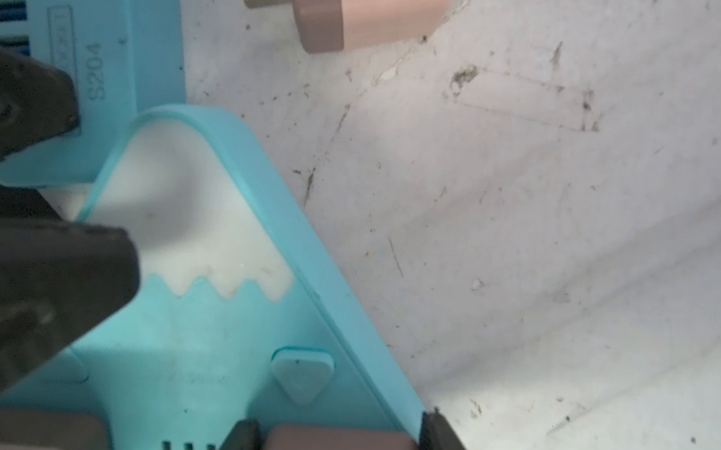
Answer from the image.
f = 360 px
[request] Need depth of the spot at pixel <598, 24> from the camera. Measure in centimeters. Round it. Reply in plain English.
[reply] Roughly 13 cm.
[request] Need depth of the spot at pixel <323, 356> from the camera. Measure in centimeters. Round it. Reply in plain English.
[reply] Roughly 9 cm.
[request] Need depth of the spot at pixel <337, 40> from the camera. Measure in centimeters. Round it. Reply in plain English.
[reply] Roughly 11 cm.
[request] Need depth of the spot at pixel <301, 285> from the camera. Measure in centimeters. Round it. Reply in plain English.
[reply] Roughly 9 cm.
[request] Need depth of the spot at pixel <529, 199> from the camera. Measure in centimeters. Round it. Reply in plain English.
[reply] Roughly 13 cm.
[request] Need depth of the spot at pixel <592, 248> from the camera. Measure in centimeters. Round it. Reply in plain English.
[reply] Roughly 13 cm.
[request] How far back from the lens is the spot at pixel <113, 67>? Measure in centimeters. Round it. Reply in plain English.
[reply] Looks like 10 cm.
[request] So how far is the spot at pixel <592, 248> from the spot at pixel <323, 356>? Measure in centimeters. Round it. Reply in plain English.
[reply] Roughly 10 cm.
